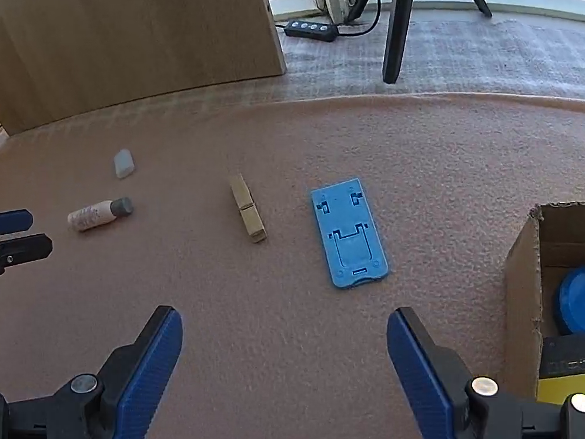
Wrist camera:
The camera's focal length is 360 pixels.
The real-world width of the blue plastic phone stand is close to 3.7 cm.
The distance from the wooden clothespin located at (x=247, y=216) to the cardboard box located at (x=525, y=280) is 18.6 cm.
